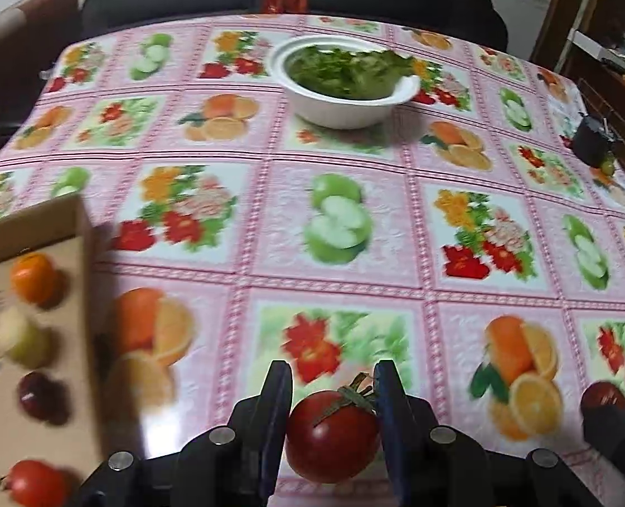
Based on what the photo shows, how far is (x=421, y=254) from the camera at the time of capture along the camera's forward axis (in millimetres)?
238

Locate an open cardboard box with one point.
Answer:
[83, 306]

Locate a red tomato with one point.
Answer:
(332, 435)

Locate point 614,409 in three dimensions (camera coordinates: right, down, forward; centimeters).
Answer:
(10.8, 5.4, 7.7)

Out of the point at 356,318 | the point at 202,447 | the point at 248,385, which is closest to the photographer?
the point at 202,447

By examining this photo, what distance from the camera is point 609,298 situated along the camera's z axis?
0.22 m

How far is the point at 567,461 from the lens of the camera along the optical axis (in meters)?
0.15

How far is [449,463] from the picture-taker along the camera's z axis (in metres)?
0.06

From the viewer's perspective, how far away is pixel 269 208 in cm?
25.4

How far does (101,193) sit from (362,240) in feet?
0.74

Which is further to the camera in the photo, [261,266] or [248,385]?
[261,266]

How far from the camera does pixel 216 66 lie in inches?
14.33

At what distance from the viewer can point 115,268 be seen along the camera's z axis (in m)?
0.21

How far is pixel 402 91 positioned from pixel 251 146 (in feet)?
0.49

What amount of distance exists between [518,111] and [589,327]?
1.068 feet

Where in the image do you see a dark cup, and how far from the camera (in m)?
(593, 139), 0.329 m

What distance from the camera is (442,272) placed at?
23.0 cm

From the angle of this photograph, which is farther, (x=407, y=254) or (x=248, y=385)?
(x=407, y=254)

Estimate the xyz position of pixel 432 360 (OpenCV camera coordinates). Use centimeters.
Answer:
(7.2, 6.4, 19.1)

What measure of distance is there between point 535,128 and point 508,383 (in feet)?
1.23
